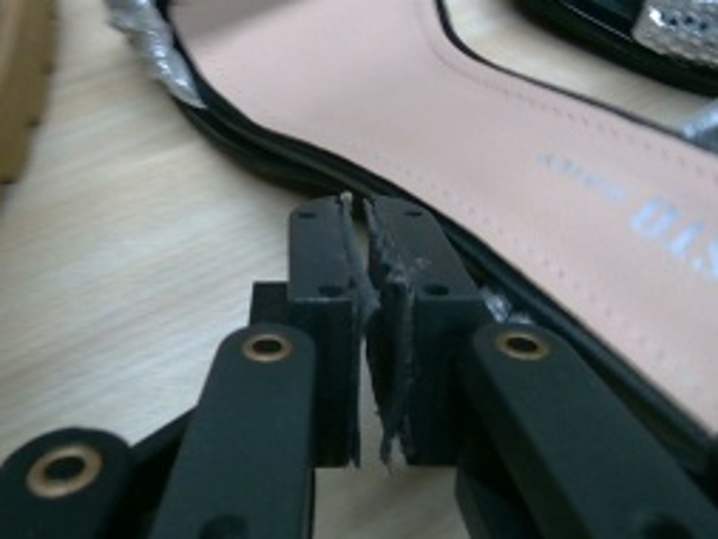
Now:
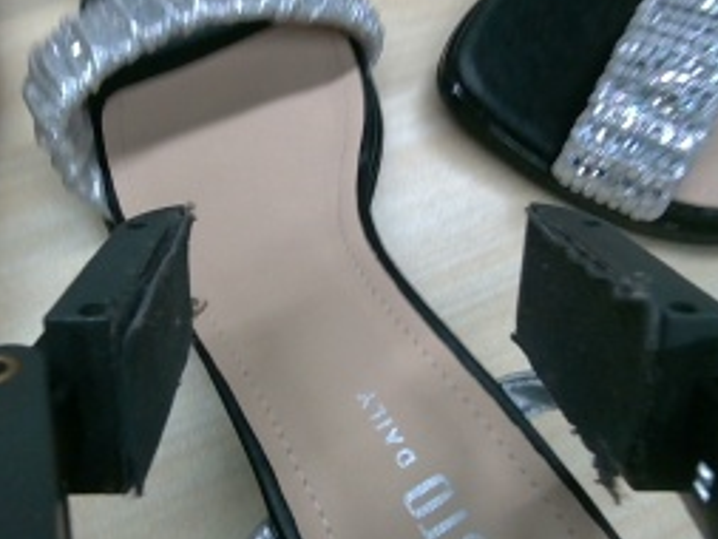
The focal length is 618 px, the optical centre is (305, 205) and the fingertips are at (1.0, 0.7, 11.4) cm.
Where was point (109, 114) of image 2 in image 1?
[177, 11]
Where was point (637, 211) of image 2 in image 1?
out of view
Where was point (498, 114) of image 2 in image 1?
out of view
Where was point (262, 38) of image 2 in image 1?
out of view
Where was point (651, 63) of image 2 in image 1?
out of view
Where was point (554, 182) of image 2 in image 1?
[636, 50]
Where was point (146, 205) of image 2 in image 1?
[240, 80]
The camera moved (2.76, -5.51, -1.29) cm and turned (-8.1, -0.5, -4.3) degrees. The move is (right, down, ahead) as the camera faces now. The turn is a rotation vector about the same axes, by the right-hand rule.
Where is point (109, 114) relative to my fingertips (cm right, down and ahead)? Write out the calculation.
Same point in image 1: (177, 11)
Lens distortion: small
With the camera's turn undone = (177, 11) rotated by (8.1, 0.5, 4.3) degrees = (194, -99)
Shift in y = -99 - 114 = -213 px
Pixels from centre = -99 - 205 = -304 px
Depth = (focal length * move down - pixels from centre * move ahead) / shift = (618 * (-5.51) - (-304) * (-1.29)) / (-213) = (-3405.18 - 392.16) / (-213) = -3797.34 / (-213) = 17.8 cm
Right of the camera = (x - centre x) * depth / focal length = (109 - 305) * 17.8 / 618 = -5.6 cm
Down from the camera = (y - centre y) * depth / focal length = (114 - 205) * 17.8 / 618 = -2.6 cm
Offset = (right, down, depth) - fingertips = (-5.6, -2.6, 17.8) - (1.0, 0.7, 11.4) = (-6.6, -3.3, 6.4) cm
Between the fingers? no
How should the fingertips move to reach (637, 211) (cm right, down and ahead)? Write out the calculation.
Same point in image 1: out of view, so can't triangulate
Depth by eye ≈ 17.1 cm
Right of the camera = (x - centre x) * depth / focal length = (637 - 305) * 17.1 / 618 = 9.2 cm
Down from the camera = (y - centre y) * depth / focal length = (211 - 205) * 17.1 / 618 = 0.2 cm
Offset = (right, down, depth) - fingertips = (9.2, 0.2, 17.1) - (1.0, 0.7, 11.4) = (8.2, -0.5, 5.7) cm
Between the fingers? no
